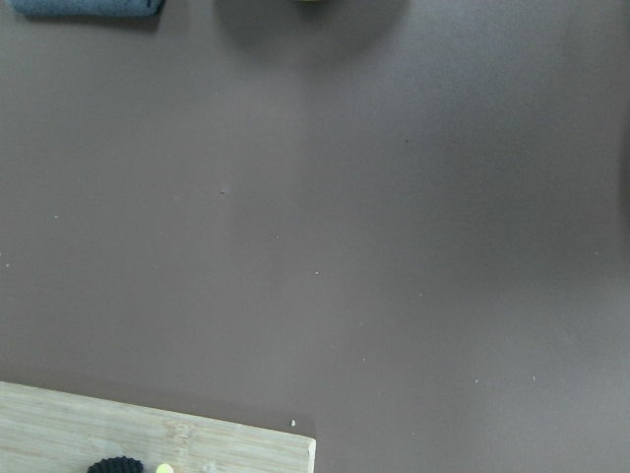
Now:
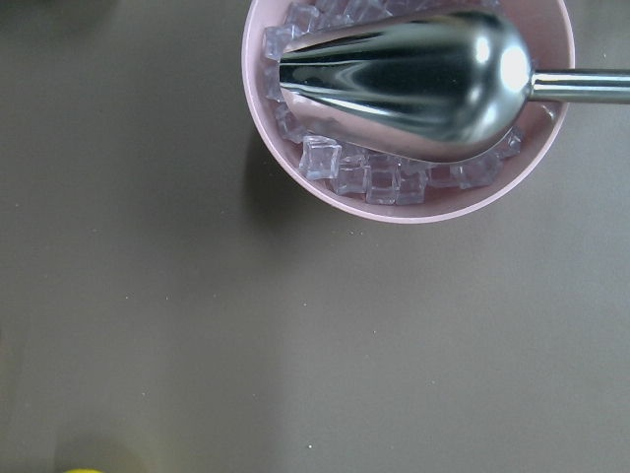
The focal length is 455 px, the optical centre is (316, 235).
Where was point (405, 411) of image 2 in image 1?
out of view
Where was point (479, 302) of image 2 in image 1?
out of view
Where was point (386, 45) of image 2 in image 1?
out of view
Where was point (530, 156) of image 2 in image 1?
out of view
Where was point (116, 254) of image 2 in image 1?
[453, 323]
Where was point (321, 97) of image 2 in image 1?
out of view
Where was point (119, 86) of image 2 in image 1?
[427, 107]
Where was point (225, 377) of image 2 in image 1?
out of view
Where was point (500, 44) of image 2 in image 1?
out of view
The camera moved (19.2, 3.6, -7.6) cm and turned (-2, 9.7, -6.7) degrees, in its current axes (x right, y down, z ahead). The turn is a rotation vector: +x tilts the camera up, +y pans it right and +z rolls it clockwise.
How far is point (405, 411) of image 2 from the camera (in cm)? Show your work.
Match in image 1: out of view, so can't triangulate
Depth by eye ≈ 36.6 cm
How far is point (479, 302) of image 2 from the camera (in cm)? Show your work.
Match in image 1: out of view, so can't triangulate
Depth by eye ≈ 36.7 cm
